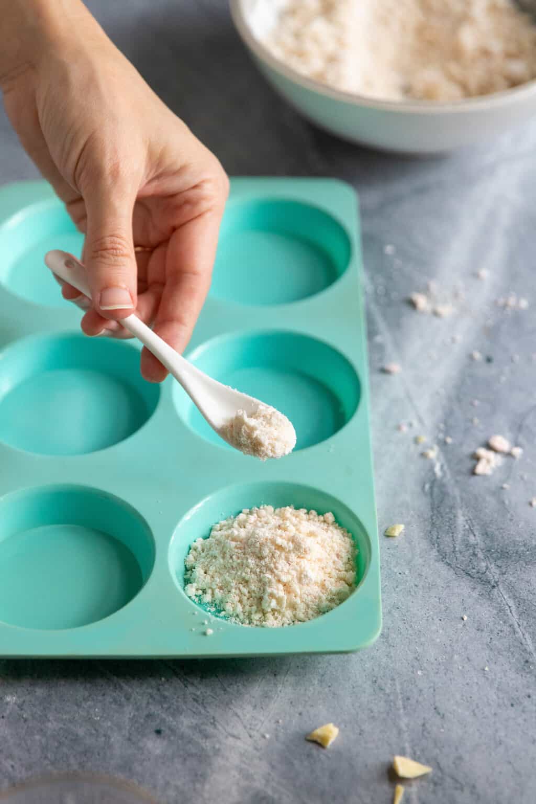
physical length of the spoon handle: 77 mm
the white plastic spoon at (x=199, y=387) length estimate: 126 mm
viewer distance to the spoon handle: 508 mm
